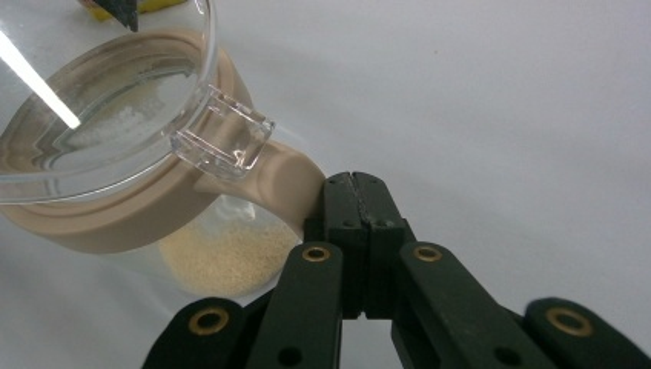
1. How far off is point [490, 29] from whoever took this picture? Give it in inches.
8.6 in
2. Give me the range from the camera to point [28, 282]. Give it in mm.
191 mm
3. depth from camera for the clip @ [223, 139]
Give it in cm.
7.5 cm
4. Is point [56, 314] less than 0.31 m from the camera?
yes
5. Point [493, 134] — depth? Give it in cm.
18.0 cm
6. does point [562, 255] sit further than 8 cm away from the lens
yes
